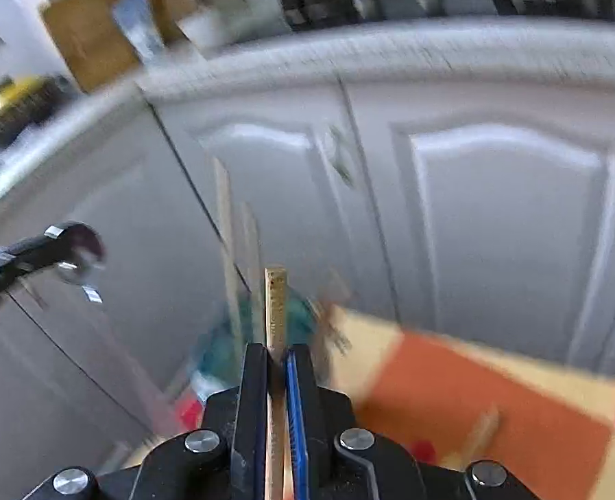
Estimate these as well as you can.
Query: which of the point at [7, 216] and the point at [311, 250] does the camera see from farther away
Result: point at [311, 250]
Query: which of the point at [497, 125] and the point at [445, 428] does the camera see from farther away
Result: point at [497, 125]
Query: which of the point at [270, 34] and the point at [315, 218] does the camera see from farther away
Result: point at [315, 218]
